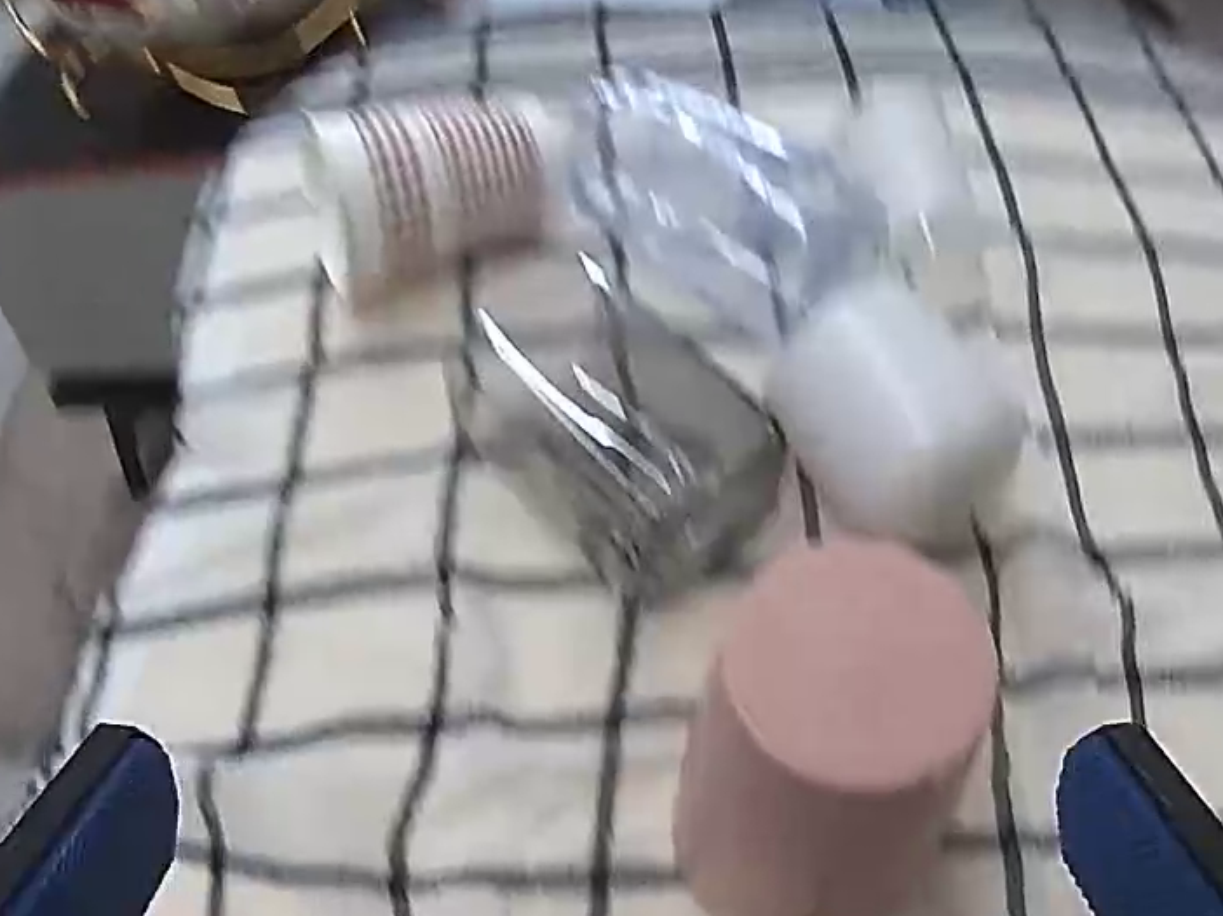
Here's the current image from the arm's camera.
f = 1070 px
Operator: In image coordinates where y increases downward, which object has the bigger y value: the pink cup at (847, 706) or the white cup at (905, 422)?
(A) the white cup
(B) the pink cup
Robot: (B)
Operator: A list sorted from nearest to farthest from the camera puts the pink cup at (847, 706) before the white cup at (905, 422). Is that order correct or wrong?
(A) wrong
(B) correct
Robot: (B)
